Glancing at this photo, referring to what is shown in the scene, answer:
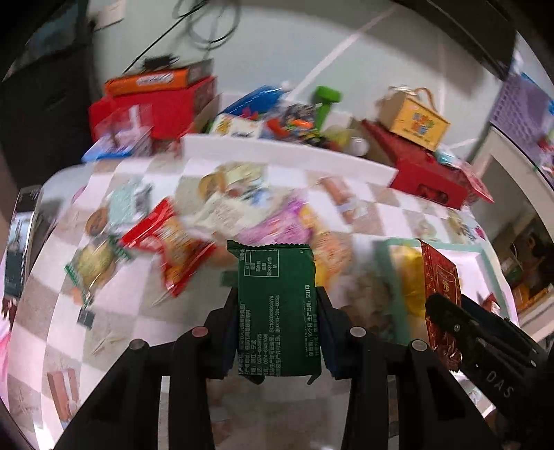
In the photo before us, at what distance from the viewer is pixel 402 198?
1.160ft

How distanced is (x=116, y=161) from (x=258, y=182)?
0.249 metres

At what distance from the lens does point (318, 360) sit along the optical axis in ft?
0.281

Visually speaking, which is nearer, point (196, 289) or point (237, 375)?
point (237, 375)

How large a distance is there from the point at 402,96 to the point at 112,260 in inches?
27.63

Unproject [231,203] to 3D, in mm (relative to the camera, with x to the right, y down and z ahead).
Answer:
(-52, -42, 247)

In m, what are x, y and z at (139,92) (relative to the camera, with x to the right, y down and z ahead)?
(-0.306, -0.327, 0.318)

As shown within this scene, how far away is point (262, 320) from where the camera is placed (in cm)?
9.6

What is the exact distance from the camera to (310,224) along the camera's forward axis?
0.758 ft

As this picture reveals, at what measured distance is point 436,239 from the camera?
1.027 feet

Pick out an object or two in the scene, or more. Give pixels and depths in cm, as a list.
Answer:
- dark green snack packet (277, 332): 9.3 cm

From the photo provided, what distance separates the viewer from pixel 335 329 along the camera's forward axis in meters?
0.080

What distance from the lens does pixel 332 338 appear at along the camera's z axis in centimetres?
7.6

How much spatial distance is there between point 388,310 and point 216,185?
0.273 meters

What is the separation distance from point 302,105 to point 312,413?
0.623 metres

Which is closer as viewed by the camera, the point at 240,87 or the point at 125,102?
the point at 125,102

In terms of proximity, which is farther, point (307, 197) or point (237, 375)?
point (307, 197)

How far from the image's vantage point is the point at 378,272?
25.0cm
